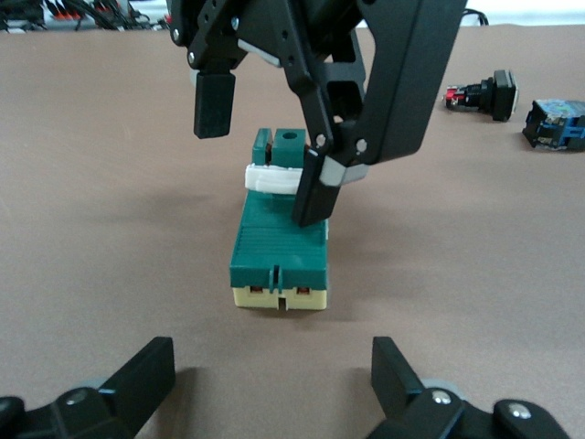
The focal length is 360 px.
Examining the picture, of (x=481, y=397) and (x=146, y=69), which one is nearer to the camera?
(x=481, y=397)

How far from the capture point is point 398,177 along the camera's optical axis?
261 millimetres

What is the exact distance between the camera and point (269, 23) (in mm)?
146

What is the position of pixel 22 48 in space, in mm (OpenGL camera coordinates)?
(-439, 281, -567)

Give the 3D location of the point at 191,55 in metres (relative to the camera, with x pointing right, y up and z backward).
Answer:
(-0.053, 0.086, -0.181)

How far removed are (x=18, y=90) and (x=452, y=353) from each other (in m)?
0.522

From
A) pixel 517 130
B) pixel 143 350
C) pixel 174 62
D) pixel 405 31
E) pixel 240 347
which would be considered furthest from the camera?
pixel 174 62

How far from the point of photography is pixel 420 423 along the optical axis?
91mm

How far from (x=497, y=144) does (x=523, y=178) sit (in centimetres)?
5.6

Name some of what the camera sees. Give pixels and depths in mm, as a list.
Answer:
- white lever [271, 179]: 174 mm

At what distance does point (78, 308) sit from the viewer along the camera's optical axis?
17.2 cm

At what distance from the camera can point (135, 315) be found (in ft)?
0.555

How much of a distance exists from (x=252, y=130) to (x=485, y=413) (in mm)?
280

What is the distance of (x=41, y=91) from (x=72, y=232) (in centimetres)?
29.8

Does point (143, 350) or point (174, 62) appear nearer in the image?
point (143, 350)

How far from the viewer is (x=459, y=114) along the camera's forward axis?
349mm

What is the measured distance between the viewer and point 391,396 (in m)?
0.124

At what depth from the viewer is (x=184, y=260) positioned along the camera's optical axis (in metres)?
0.198
